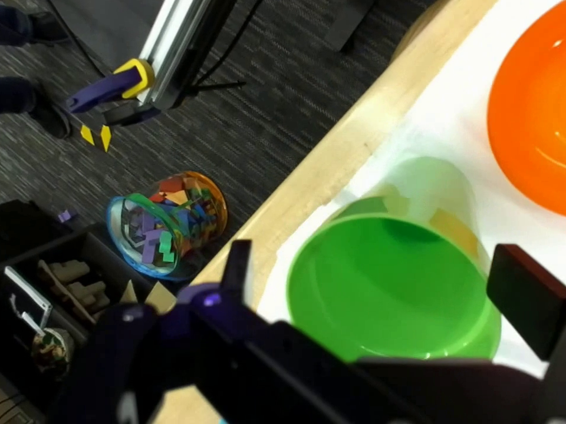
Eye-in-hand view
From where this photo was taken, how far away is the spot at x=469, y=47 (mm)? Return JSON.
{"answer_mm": 260}
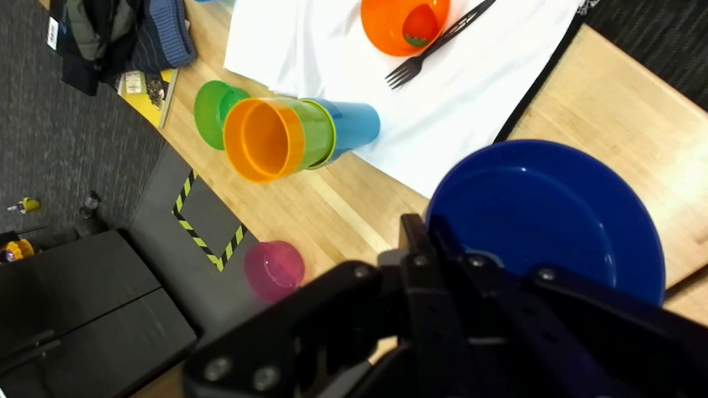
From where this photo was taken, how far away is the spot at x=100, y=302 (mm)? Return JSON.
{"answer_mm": 2249}
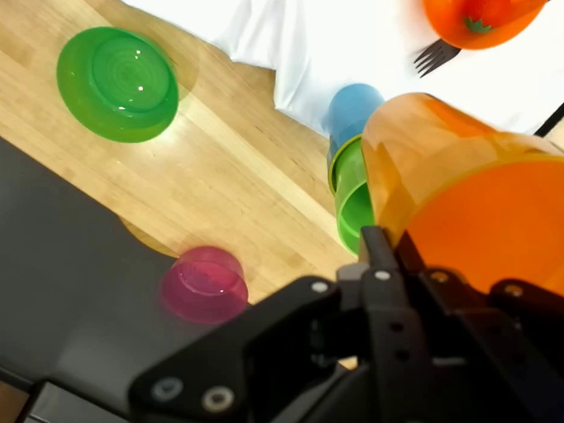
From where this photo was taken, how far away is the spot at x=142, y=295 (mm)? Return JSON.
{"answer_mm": 1993}
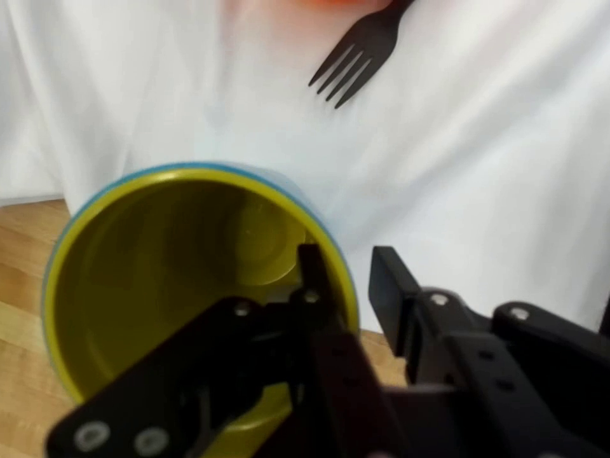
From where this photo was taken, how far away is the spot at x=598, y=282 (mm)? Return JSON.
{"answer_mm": 265}
